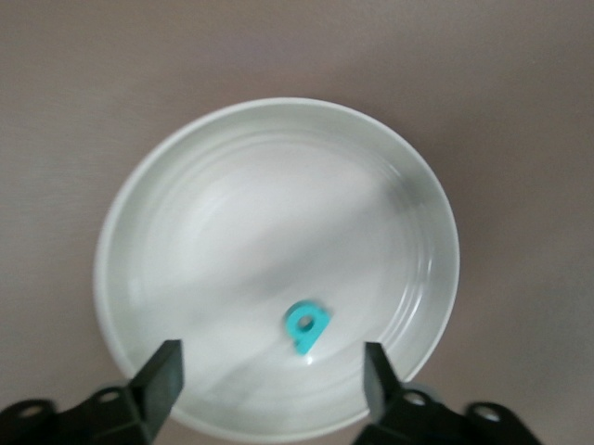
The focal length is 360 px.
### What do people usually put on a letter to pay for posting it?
A postage stamp

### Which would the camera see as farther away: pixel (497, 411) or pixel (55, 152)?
Pixel (55, 152).

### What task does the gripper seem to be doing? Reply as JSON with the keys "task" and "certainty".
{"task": "picking up or placing a small object at a dish", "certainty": "medium"}

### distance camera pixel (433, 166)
Around 0.222 m.

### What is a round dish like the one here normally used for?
Holding or serving food

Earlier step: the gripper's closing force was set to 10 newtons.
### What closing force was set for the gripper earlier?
10 newtons

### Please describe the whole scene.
A round, whitish dish with a raised rim sits on a plain brownish-grey surface, with a small turquoise piece that has a hole in it lying inside. Two black gripper fingers reach in from the bottom edge of the view. The picture is slightly blurry.

